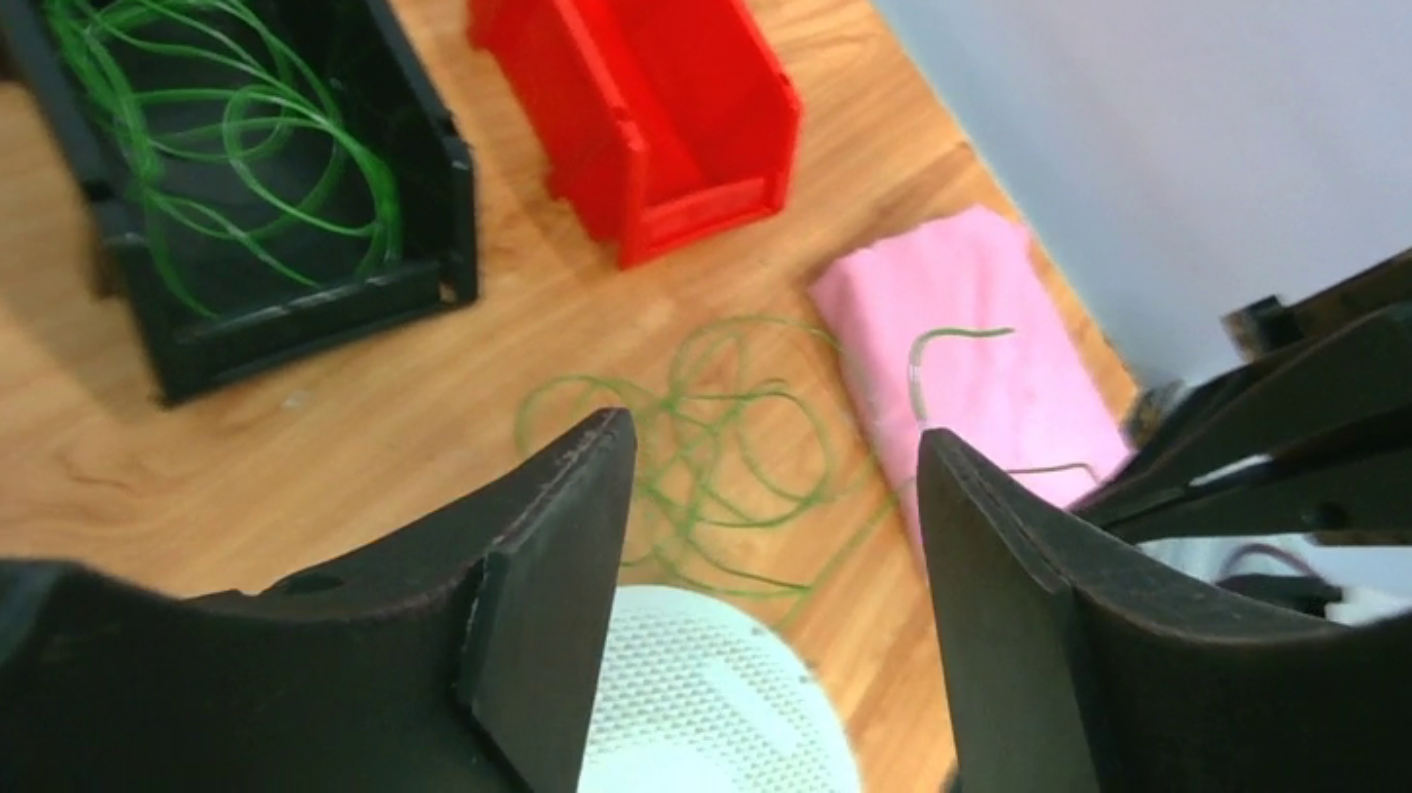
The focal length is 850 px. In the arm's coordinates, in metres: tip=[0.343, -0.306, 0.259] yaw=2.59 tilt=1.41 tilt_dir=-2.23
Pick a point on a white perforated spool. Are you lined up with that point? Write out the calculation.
White perforated spool: at (712, 719)
Where the gripper would land, going straight down: (424, 627)
Error right in the picture ≈ 0.097 m
Error up in the picture ≈ -0.030 m
Picture right, in the arm's axes = (cos(yaw), sin(yaw)) = (cos(2.59), sin(2.59)) = (-0.852, 0.524)
Picture up, in the arm's axes = (-sin(yaw), cos(yaw)) = (-0.524, -0.852)
Move = error right × picture right + error up × picture up = 0.097 × (-0.852, 0.524) + (-0.030) × (-0.524, -0.852) = (-0.067, 0.076) m
New position = tip + move = (0.343, -0.306) + (-0.067, 0.076) = (0.276, -0.230) m
Distance to move = √((-0.067)² + 0.076²) = 0.101 m
Lined up (within 0.02 m)? 0.101 ≥ 0.02, so no
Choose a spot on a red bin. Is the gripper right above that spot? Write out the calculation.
Red bin: at (609, 18)
Where the gripper would land, going straight down: (424, 627)
Error right in the picture ≈ 0.028 m
Error up in the picture ≈ 0.346 m
Picture right, in the arm's axes = (cos(yaw), sin(yaw)) = (cos(2.59), sin(2.59)) = (-0.852, 0.524)
Picture up, in the arm's axes = (-sin(yaw), cos(yaw)) = (-0.524, -0.852)
Move = error right × picture right + error up × picture up = 0.028 × (-0.852, 0.524) + 0.346 × (-0.524, -0.852) = (-0.205, -0.280) m
New position = tip + move = (0.343, -0.306) + (-0.205, -0.280) = (0.138, -0.586) m
Distance to move = √((-0.205)² + (-0.280)²) = 0.347 m
Lined up (within 0.02 m)? 0.347 ≥ 0.02, so no
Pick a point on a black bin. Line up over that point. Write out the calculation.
Black bin: at (201, 43)
Where the gripper would land, going straight down: (424, 627)
Error right in the picture ≈ -0.142 m
Error up in the picture ≈ 0.214 m
Picture right, in the arm's axes = (cos(yaw), sin(yaw)) = (cos(2.59), sin(2.59)) = (-0.852, 0.524)
Picture up, in the arm's axes = (-sin(yaw), cos(yaw)) = (-0.524, -0.852)
Move = error right × picture right + error up × picture up = -0.142 × (-0.852, 0.524) + 0.214 × (-0.524, -0.852) = (0.009, -0.257) m
New position = tip + move = (0.343, -0.306) + (0.009, -0.257) = (0.352, -0.563) m
Distance to move = √(0.009² + (-0.257)²) = 0.257 m
Lined up already (within 0.02 m)? 0.257 ≥ 0.02, so no
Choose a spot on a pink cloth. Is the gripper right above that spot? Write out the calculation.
Pink cloth: at (942, 277)
Where the gripper would land, going straight down: (424, 627)
Error right in the picture ≈ 0.266 m
Error up in the picture ≈ 0.243 m
Picture right, in the arm's axes = (cos(yaw), sin(yaw)) = (cos(2.59), sin(2.59)) = (-0.852, 0.524)
Picture up, in the arm's axes = (-sin(yaw), cos(yaw)) = (-0.524, -0.852)
Move = error right × picture right + error up × picture up = 0.266 × (-0.852, 0.524) + 0.243 × (-0.524, -0.852) = (-0.354, -0.068) m
New position = tip + move = (0.343, -0.306) + (-0.354, -0.068) = (-0.011, -0.374) m
Distance to move = √((-0.354)² + (-0.068)²) = 0.360 m
Lined up (within 0.02 m)? 0.360 ≥ 0.02, so no
